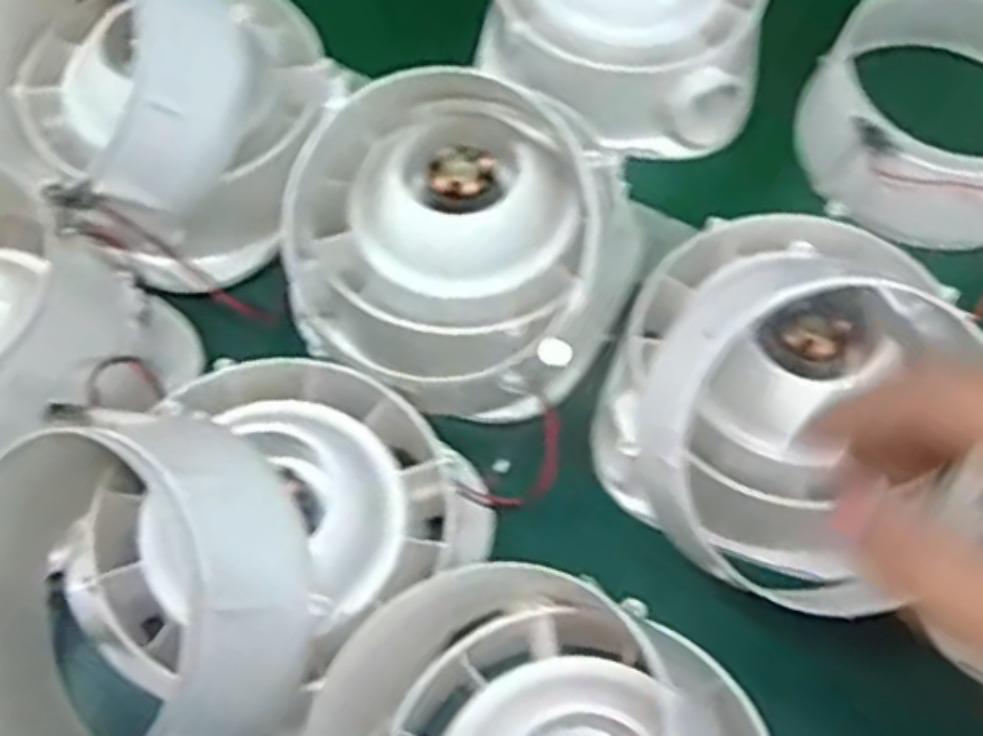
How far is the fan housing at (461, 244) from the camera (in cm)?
42.2
